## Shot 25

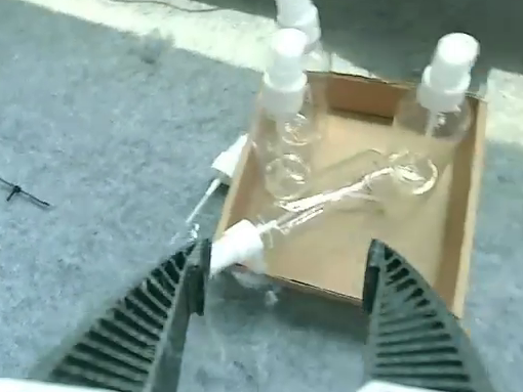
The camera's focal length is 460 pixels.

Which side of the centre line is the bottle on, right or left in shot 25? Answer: right
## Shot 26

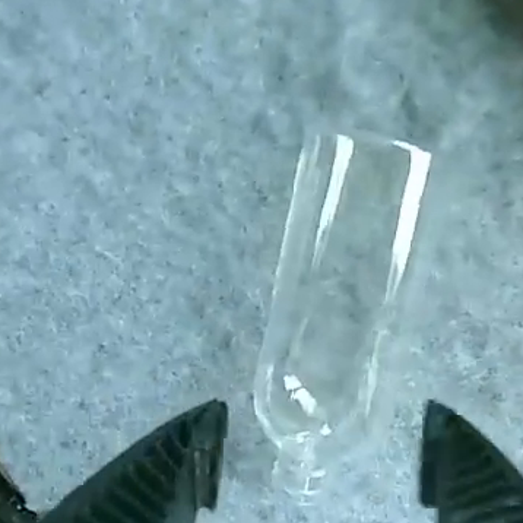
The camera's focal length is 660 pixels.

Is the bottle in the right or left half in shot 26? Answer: right
